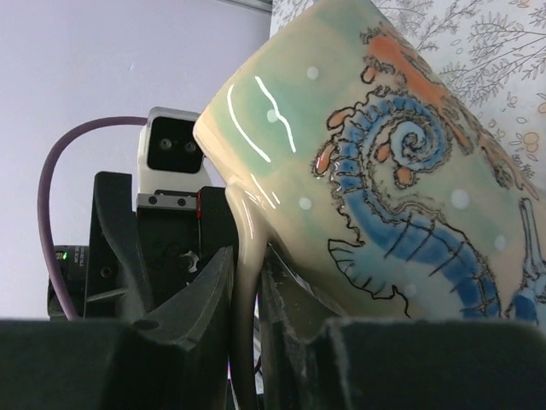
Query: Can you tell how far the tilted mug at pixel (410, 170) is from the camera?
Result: 113 mm from the camera.
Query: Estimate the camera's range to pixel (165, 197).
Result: The camera is 251 mm from pixel (165, 197).
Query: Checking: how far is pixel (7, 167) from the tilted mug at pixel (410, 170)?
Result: Just about 754 mm.
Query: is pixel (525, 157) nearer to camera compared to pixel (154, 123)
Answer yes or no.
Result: No.
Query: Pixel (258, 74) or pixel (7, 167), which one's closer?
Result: Pixel (258, 74) is closer.
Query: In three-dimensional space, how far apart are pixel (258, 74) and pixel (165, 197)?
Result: That's roughly 162 mm.
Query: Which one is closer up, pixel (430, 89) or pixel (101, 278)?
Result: The closer one is pixel (430, 89).
